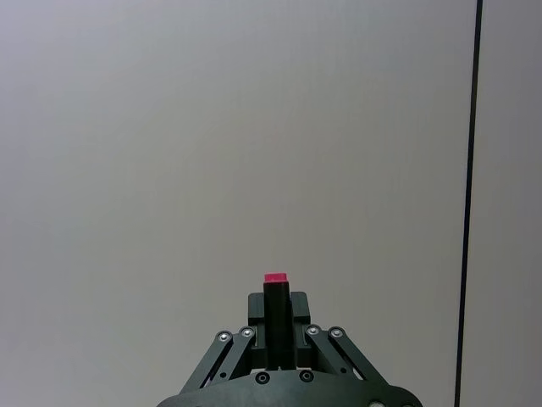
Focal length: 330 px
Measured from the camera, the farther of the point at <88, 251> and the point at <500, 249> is the point at <88, 251>.
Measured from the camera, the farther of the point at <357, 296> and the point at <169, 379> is the point at <169, 379>.
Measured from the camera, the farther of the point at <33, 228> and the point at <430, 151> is the point at <33, 228>.
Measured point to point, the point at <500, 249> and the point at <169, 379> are 345 mm apart.
